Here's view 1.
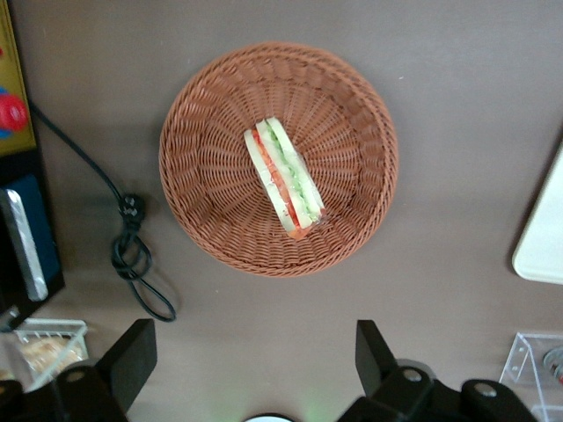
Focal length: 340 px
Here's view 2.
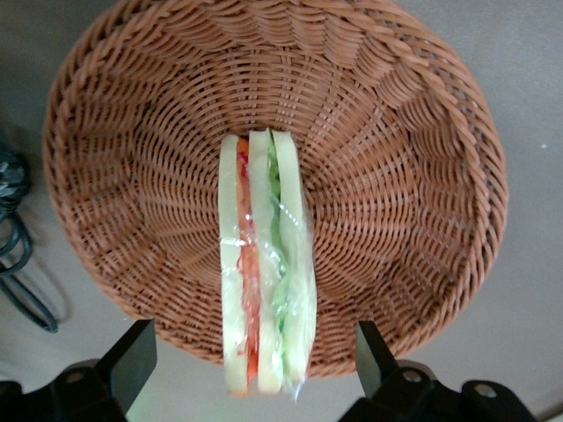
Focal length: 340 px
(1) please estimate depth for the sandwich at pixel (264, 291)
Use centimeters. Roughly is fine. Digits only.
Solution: 19
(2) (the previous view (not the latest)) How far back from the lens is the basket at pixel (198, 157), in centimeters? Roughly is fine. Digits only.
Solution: 46
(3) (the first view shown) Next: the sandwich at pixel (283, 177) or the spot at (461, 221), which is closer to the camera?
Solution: sandwich at pixel (283, 177)
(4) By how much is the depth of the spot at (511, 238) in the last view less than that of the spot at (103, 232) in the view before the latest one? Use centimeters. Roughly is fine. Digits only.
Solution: 26
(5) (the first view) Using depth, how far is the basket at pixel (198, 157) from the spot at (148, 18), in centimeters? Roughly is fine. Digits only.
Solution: 18
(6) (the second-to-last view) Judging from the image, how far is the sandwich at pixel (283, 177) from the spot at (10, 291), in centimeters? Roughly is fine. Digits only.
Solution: 38
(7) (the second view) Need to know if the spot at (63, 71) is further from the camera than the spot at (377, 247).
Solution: no
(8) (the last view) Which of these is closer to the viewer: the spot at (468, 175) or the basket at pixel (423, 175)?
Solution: spot at (468, 175)
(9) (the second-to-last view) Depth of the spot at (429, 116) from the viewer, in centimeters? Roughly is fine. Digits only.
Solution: 44
